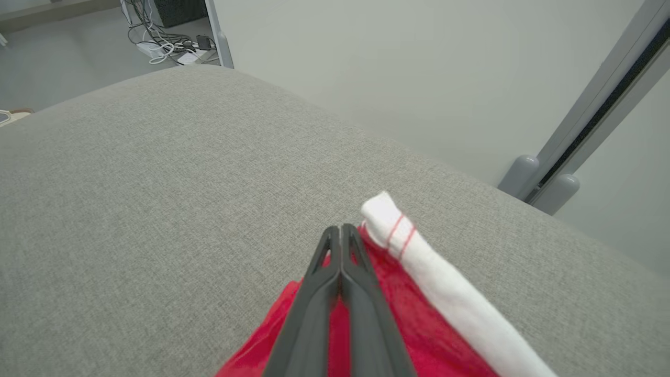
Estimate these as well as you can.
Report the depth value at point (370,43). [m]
0.556 metres
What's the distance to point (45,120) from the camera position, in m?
0.289 metres
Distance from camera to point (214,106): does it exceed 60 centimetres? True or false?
false
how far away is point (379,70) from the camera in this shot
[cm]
58.0 centimetres
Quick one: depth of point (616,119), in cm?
36.4 centimetres
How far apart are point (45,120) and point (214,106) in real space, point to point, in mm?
199 millimetres
